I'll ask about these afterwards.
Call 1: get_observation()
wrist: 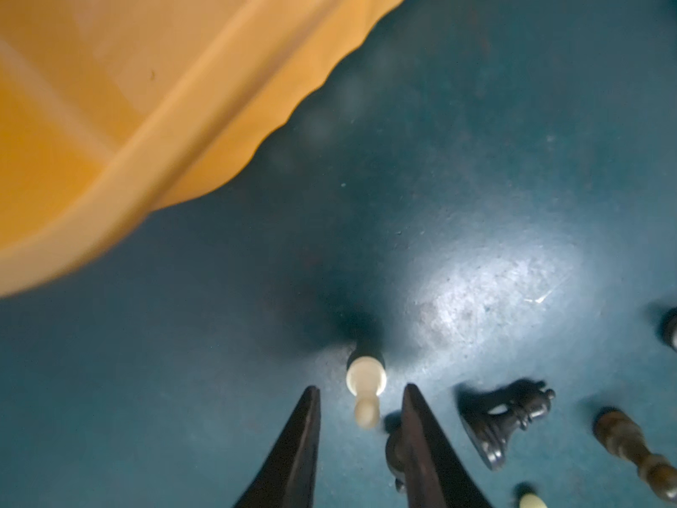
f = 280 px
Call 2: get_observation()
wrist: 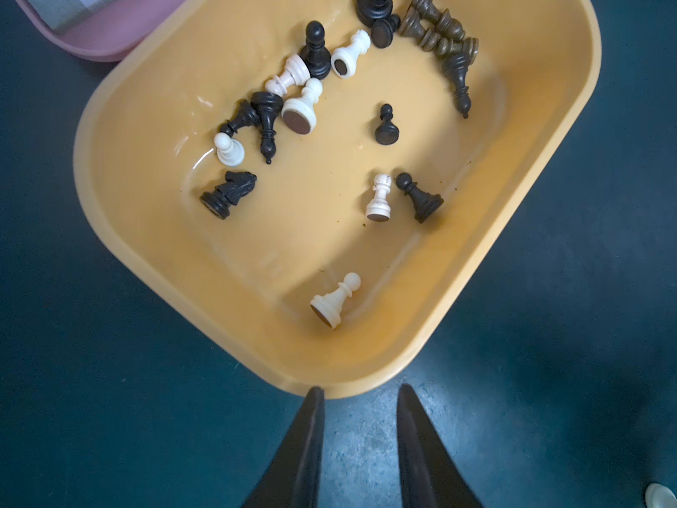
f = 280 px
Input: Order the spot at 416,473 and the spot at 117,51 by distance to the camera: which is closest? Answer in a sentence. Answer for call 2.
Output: In the depth comparison of the spot at 416,473 and the spot at 117,51, the closer one is the spot at 416,473.
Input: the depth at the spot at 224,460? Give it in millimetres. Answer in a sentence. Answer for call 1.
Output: The distance from the camera to the spot at 224,460 is 130 millimetres.
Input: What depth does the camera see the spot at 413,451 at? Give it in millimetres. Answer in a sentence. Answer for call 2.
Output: The spot at 413,451 appears at a camera distance of 69 millimetres.
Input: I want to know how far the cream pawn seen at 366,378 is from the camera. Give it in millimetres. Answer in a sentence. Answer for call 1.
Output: The image puts the cream pawn seen at 366,378 at a depth of 106 millimetres.
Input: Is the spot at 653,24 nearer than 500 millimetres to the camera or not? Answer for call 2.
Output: Yes.
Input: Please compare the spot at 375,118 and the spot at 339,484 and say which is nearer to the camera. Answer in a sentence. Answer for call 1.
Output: For the spot at 375,118 versus the spot at 339,484, closer to the camera is the spot at 375,118.
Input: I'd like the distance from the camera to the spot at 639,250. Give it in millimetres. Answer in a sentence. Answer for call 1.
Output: The z-distance from the camera to the spot at 639,250 is 96 millimetres.
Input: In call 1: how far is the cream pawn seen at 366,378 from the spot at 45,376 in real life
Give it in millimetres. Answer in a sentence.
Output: The spot at 45,376 and the cream pawn seen at 366,378 are 133 millimetres apart.
